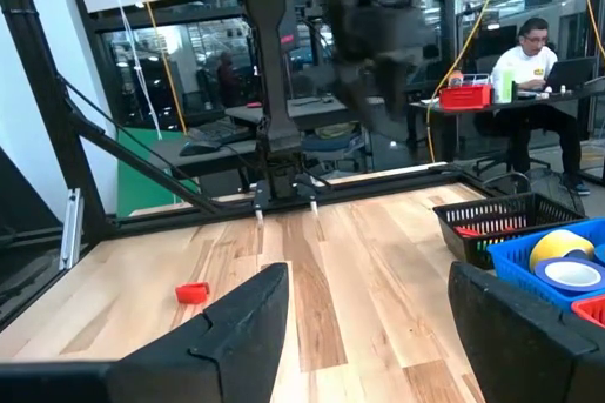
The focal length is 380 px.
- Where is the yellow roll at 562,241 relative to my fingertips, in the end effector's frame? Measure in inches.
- The TCP reaches the yellow roll at 562,241 after a tool-frame translation of 8.5 inches to the right, 4.1 inches down and 10.0 inches forward.
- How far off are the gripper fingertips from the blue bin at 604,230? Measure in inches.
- The blue bin at 604,230 is 16.5 inches away.
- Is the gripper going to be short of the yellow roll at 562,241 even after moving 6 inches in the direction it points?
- yep
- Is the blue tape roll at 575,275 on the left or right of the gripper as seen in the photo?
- That's right.
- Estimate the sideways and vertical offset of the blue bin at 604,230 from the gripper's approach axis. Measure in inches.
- The alignment correction needed for the blue bin at 604,230 in the gripper's own frame is 11.1 inches to the right and 4.3 inches down.
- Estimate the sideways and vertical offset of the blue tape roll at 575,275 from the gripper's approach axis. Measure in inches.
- It's 7.9 inches to the right and 4.5 inches down in the gripper's frame.
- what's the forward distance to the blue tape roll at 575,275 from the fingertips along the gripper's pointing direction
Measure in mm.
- 202 millimetres in the pointing direction.
